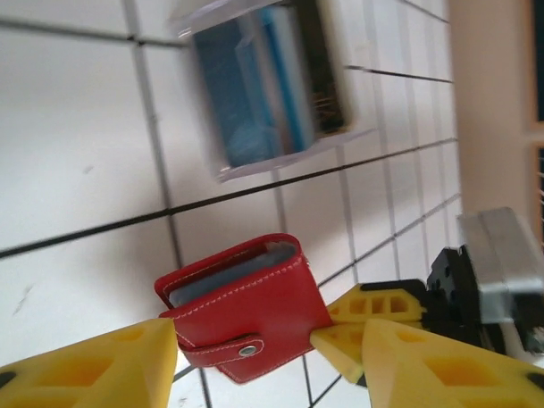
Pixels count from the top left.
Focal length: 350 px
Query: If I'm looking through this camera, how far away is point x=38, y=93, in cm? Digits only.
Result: 16.3
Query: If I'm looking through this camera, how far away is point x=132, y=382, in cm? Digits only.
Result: 6.6
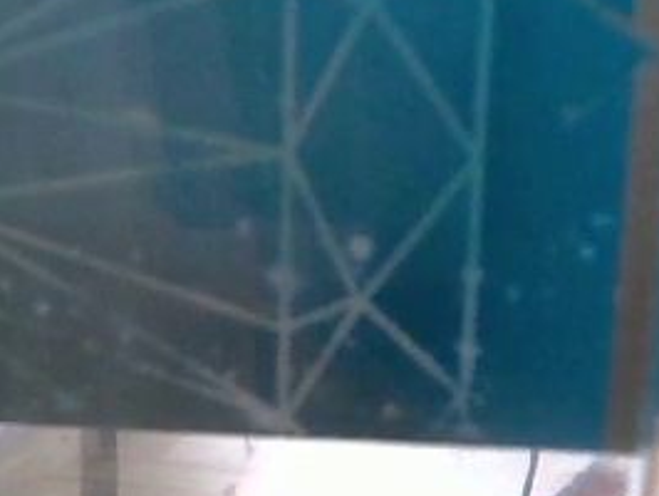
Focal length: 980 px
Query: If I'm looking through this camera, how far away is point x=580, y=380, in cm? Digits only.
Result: 3.9
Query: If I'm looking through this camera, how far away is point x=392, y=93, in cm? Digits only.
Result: 3.8
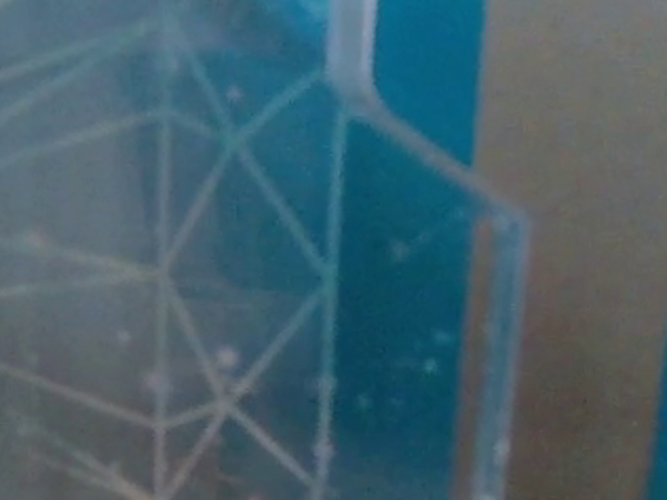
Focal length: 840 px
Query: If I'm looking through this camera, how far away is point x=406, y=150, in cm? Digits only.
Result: 3.7
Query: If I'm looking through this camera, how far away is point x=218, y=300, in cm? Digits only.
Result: 3.8
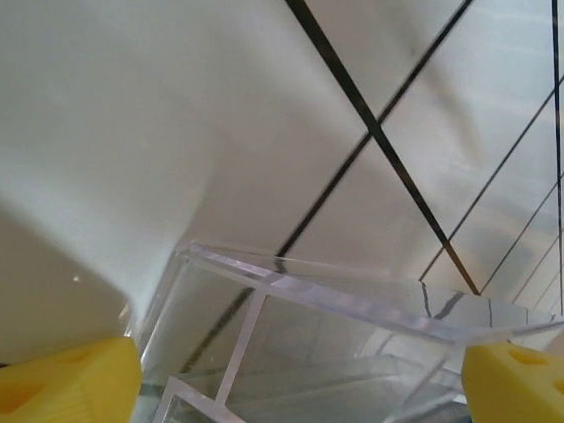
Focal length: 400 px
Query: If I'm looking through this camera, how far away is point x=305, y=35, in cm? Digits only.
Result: 9.4
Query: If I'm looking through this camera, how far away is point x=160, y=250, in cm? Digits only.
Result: 9.5
